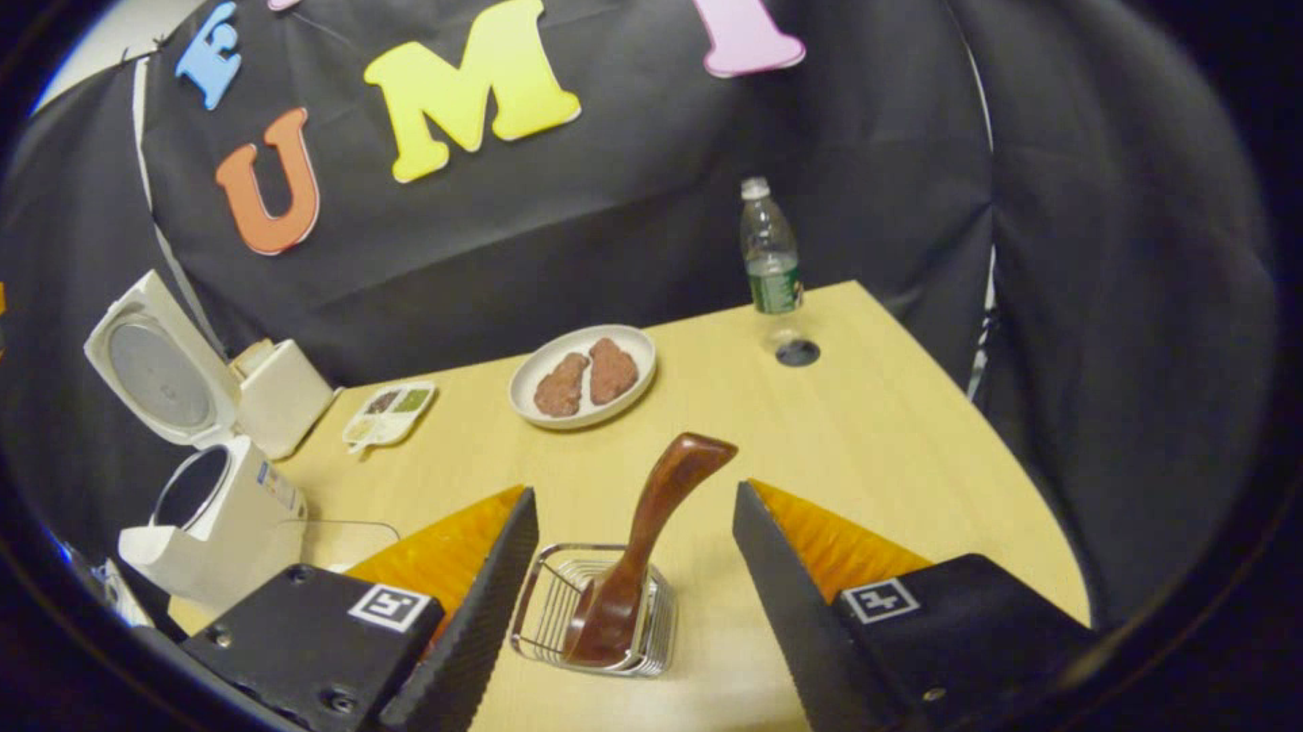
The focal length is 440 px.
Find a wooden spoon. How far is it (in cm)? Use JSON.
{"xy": [602, 623], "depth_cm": 17.6}
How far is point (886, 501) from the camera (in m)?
0.268
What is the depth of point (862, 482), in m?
0.296
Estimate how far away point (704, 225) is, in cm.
67.6
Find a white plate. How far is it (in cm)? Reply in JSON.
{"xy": [639, 345], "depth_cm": 57.2}
